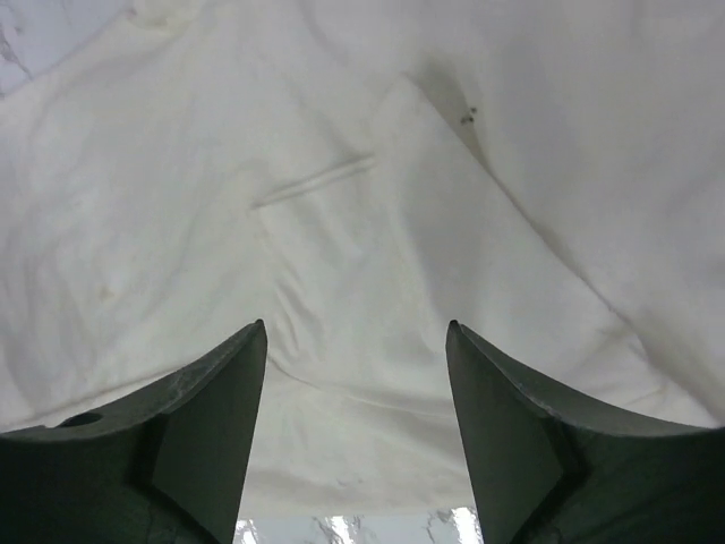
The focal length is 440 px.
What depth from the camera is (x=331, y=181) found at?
24.7 centimetres

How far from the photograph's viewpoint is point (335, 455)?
0.953ft

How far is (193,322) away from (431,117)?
0.211m

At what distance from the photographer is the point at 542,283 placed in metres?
0.215

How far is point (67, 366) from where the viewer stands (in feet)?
1.254

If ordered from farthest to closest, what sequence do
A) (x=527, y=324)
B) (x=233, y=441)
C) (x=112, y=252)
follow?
(x=112, y=252) → (x=527, y=324) → (x=233, y=441)

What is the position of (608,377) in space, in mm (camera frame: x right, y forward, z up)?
(121, 214, -51)

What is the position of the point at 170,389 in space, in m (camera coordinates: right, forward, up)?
(-0.039, 0.091, -0.024)

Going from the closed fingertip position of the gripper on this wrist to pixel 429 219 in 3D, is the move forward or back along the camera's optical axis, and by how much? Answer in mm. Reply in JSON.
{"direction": "forward", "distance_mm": 81}

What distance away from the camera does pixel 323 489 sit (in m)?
0.302

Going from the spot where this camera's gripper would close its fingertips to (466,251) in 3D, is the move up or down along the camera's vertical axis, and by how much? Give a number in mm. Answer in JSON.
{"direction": "up", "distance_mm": 32}

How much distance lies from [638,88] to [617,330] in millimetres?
107

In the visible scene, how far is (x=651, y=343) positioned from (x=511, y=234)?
8.1 centimetres

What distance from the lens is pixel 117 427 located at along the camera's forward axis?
2.64 inches

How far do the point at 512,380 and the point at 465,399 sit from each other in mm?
33

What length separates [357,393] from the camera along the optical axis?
273mm

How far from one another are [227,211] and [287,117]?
0.071 metres

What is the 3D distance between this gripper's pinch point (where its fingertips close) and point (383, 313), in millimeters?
105

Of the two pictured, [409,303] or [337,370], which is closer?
[409,303]

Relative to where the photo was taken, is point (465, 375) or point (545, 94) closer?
point (465, 375)

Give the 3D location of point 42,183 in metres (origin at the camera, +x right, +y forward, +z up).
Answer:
(-0.247, 0.339, 0.070)

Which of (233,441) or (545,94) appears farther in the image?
(545,94)

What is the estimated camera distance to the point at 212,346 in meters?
0.309

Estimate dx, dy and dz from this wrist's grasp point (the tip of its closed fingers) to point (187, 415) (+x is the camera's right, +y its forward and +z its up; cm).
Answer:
(-3.1, -6.6, -0.6)

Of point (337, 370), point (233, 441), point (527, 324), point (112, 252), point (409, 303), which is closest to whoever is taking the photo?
point (233, 441)

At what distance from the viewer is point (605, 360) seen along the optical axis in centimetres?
21.3

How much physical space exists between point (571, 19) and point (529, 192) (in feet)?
0.241
